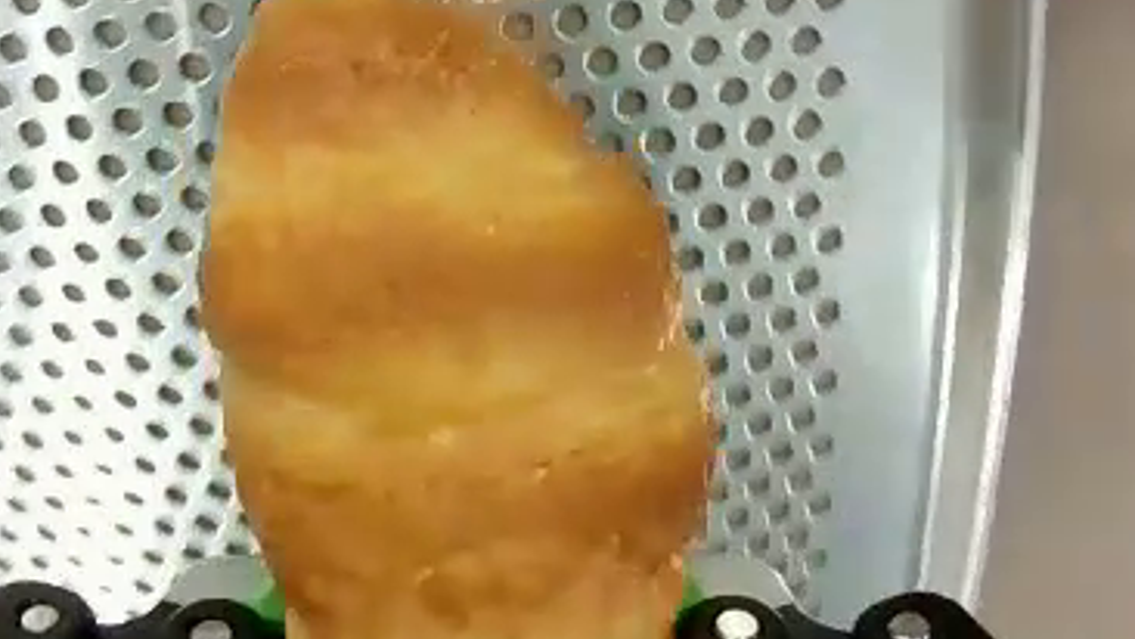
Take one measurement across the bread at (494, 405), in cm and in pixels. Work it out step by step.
Physical size: about 4.3 cm
Opposite edges: (231, 458), (696, 365)
Size in pixels = sqrt((696 - 231)^2 + (458 - 365)^2) = 474 px
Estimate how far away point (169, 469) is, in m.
0.189
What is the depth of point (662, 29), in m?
0.166
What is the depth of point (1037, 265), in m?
0.186
